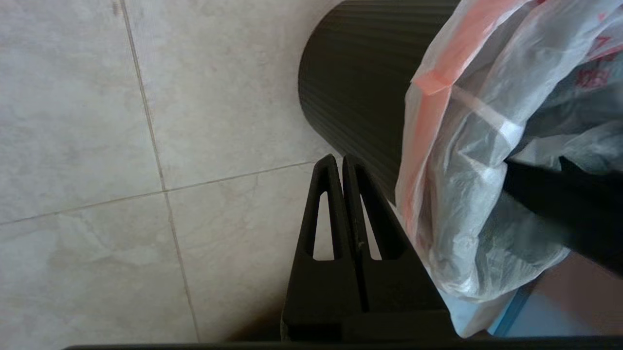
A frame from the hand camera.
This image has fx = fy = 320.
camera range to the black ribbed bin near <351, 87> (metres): 0.28
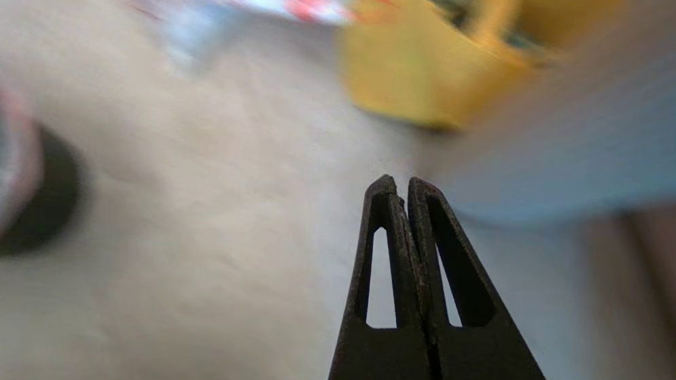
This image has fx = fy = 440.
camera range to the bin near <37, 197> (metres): 0.53
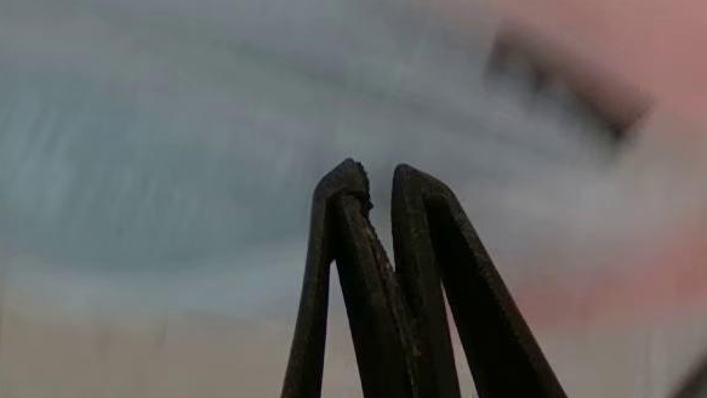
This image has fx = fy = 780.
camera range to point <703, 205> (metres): 0.38
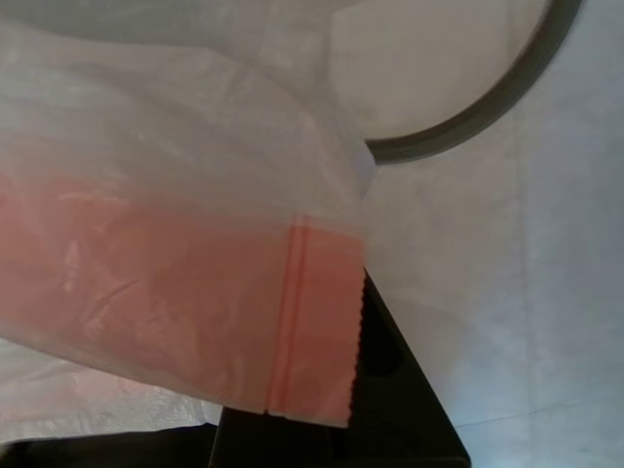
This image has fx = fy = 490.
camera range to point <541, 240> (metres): 0.49
